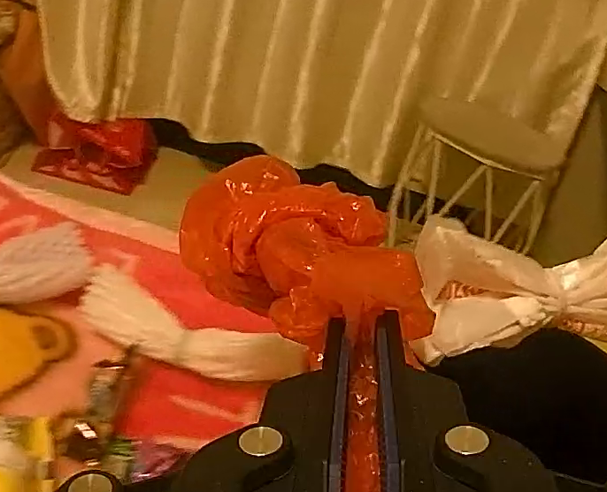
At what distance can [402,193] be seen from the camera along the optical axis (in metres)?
1.362

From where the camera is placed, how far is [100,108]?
1399mm

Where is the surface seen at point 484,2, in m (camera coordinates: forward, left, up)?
(1.231, -0.453, 0.620)

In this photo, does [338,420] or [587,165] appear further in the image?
[587,165]

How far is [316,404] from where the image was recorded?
0.310ft

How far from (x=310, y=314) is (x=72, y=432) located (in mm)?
188

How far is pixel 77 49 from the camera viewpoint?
4.238 ft

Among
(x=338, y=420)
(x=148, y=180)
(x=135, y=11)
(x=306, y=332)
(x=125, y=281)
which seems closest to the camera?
(x=338, y=420)

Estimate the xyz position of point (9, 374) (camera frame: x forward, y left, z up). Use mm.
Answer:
(272, 168, -75)

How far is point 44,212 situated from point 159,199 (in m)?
1.053

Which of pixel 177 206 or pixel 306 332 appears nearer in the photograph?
pixel 306 332

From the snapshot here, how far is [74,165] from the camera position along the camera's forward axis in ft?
4.621

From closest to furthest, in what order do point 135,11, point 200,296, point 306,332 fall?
point 306,332 → point 200,296 → point 135,11

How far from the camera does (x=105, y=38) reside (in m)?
1.305

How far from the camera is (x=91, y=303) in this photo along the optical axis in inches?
12.04

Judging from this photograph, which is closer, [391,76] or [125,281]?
[125,281]

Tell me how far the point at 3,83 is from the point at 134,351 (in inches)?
49.86

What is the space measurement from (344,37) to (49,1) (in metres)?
0.795

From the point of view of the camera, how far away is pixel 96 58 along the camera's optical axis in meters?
1.317

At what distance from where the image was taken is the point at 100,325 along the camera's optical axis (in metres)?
0.302

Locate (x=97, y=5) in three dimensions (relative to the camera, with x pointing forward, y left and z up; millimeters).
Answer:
(1250, 550, 611)

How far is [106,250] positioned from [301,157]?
44.85 inches

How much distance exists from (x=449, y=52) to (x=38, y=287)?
125.5 cm
